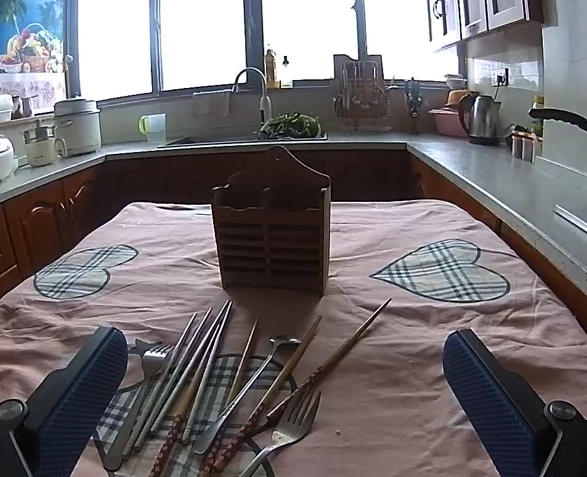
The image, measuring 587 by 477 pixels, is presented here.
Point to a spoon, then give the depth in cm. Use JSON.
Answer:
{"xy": [210, 434], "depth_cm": 27.4}

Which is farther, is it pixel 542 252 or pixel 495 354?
pixel 542 252

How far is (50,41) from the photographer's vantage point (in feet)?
6.295

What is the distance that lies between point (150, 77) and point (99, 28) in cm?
60.5

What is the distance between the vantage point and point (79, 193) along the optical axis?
1.496m

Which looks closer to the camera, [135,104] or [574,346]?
[574,346]

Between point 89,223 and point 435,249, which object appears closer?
point 435,249

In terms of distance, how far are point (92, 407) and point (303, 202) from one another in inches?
17.53

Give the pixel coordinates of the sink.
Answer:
(250, 136)

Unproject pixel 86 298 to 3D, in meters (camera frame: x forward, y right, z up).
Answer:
(0.478, -0.292, -0.089)

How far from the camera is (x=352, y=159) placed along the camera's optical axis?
159.7 centimetres

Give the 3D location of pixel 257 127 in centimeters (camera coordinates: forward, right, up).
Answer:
(208.0, -20.4, 62.6)

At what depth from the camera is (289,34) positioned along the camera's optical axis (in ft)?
6.935

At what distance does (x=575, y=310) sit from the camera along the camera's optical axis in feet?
1.317

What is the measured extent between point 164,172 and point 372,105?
1.105m

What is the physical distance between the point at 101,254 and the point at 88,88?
90.89 inches

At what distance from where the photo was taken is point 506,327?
1.270 ft

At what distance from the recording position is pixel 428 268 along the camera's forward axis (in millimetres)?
541

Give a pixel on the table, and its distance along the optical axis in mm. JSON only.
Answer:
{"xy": [429, 474], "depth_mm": 226}

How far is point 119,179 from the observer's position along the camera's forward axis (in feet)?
5.634

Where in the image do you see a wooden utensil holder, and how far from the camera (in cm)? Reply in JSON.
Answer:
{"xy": [271, 228], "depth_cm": 48.0}
